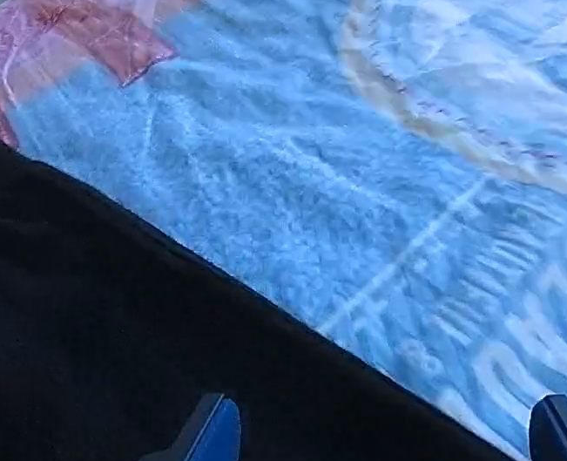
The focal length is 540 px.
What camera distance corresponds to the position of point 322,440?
0.167 m

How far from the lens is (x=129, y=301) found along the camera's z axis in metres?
0.215

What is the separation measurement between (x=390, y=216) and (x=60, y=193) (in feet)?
0.545

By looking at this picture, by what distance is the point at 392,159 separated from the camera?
9.74 inches

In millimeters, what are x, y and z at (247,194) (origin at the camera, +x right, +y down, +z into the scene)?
(-17, -16, 247)

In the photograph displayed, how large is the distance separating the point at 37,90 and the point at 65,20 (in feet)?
0.307

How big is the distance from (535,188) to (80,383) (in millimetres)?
208

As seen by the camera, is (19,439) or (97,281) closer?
(19,439)

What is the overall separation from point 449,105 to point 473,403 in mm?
161

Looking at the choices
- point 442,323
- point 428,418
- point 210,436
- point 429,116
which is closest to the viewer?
point 210,436

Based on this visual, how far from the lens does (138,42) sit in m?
0.354

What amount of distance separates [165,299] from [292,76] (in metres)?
0.157

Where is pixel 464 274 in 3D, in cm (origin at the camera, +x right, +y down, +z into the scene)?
(7.0, 1.7, 20.0)

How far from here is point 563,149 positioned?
0.232m

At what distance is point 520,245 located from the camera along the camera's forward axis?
0.203 meters

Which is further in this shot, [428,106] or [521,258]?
[428,106]

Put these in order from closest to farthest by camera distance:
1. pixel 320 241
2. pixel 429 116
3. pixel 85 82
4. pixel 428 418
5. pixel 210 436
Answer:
1. pixel 210 436
2. pixel 428 418
3. pixel 320 241
4. pixel 429 116
5. pixel 85 82

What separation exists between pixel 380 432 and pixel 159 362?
0.086 metres

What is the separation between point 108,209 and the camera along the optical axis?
247 mm

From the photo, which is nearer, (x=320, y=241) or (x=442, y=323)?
(x=442, y=323)

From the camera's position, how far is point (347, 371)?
0.584 ft

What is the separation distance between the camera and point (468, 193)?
0.226 m

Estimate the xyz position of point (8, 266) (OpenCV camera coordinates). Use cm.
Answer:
(-13.8, 1.5, 24.1)
